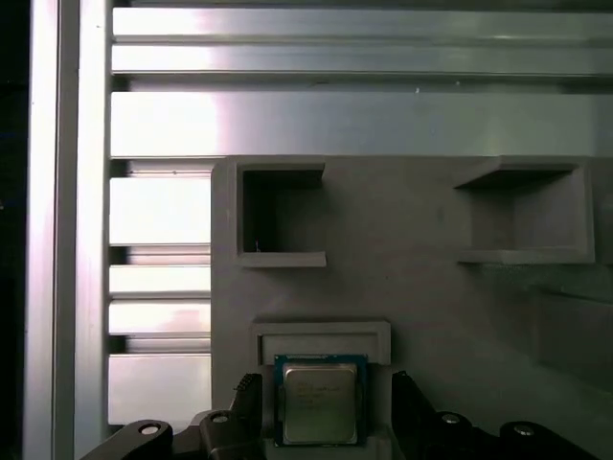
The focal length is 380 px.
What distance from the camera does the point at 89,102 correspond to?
17.4cm

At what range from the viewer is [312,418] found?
0.495 ft

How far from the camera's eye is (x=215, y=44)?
6.98 inches

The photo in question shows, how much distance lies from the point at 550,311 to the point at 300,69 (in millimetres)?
155

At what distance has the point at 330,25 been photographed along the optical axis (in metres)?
0.179

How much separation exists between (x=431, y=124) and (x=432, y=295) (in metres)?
0.080

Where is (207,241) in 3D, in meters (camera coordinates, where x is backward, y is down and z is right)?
(-0.173, 0.003, -0.045)

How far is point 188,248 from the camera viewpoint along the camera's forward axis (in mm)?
174

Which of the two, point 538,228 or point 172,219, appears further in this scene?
point 172,219

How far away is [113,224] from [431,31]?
175 millimetres

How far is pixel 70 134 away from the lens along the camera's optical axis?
6.82 inches

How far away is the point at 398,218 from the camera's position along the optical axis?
169 millimetres

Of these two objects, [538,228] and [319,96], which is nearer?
[538,228]

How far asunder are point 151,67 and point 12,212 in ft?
0.310

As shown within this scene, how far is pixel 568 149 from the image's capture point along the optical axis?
0.179 meters

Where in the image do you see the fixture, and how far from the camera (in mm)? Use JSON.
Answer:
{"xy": [431, 298], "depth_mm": 168}

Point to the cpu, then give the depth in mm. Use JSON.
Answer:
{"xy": [318, 403], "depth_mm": 151}

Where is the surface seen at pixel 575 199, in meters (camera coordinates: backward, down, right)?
(-0.133, -0.012, 0.095)
